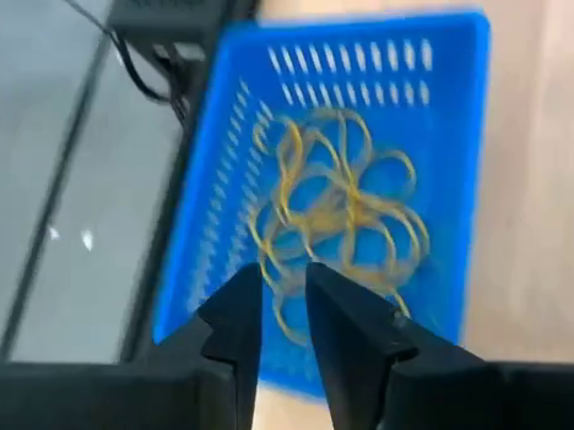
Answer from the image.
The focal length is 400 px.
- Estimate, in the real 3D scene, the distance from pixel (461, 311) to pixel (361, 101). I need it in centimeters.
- about 11.9 cm
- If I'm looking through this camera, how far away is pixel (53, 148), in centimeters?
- about 147.7 cm
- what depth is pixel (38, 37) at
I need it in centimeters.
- about 167.3 cm
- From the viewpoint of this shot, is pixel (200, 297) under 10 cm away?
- nope
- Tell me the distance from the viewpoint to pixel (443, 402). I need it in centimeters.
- about 4.8 cm
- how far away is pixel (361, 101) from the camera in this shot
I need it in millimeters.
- about 209 mm
